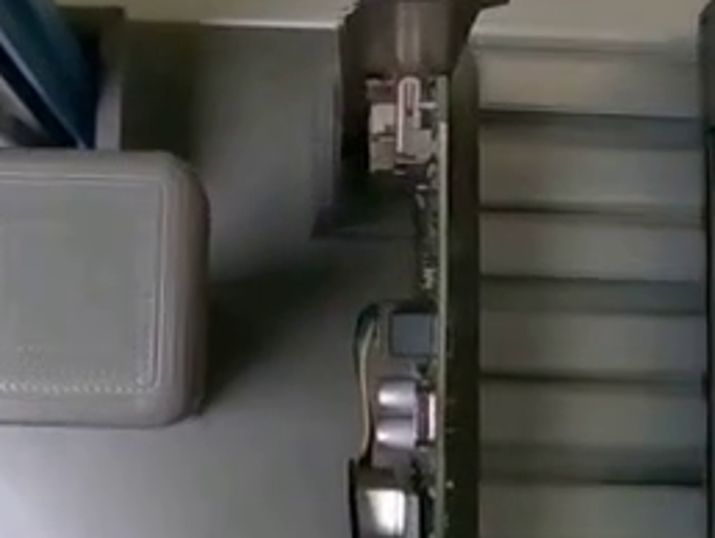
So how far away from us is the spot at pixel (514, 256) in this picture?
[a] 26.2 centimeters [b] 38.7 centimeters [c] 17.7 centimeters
a
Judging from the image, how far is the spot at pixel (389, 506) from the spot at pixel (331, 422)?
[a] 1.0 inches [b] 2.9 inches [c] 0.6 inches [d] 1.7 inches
b
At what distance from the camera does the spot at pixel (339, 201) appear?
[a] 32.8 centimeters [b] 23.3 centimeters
b
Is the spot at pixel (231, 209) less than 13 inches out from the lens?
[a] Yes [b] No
a
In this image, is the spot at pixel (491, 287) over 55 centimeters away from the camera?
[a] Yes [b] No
b
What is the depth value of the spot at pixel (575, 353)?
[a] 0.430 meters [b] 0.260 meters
b
